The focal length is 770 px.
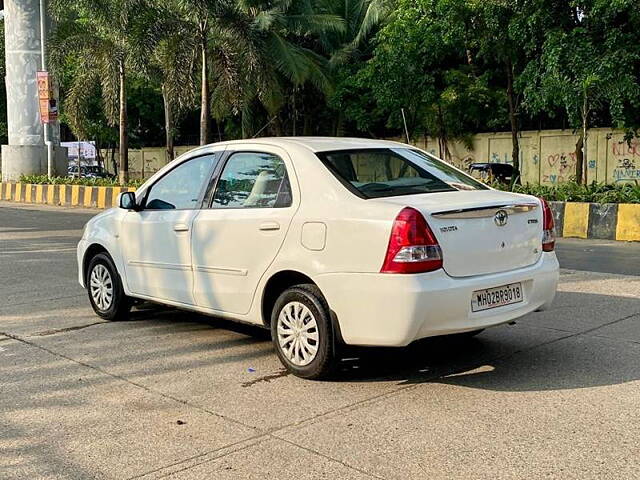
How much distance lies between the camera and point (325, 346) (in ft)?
16.1

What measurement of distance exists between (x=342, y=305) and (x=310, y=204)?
0.75 m

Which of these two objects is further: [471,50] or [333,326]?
[471,50]

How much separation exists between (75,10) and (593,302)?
2197 cm

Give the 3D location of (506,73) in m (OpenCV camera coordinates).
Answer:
(6.85, -6.11, 28.22)

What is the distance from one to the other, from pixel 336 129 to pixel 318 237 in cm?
3362

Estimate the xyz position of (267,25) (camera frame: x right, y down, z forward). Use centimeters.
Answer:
(-188, -768, 2752)

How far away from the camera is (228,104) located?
958 inches

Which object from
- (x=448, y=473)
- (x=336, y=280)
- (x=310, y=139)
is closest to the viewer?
(x=448, y=473)

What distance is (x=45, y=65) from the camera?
25188mm

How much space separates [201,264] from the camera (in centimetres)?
584

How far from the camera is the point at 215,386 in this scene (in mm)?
5039

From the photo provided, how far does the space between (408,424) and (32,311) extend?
15.3ft

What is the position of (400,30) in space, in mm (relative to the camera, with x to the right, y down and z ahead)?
(2602, -6771, 24844)

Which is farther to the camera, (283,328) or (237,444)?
(283,328)

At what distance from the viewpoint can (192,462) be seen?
3.79 meters

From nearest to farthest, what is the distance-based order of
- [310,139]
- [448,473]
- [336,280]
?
[448,473], [336,280], [310,139]

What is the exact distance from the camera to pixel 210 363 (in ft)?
18.4

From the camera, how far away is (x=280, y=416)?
443 centimetres

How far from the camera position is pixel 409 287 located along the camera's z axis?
15.0 ft

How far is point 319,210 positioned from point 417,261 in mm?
798

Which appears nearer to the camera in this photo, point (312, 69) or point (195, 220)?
point (195, 220)

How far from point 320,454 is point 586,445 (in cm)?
135
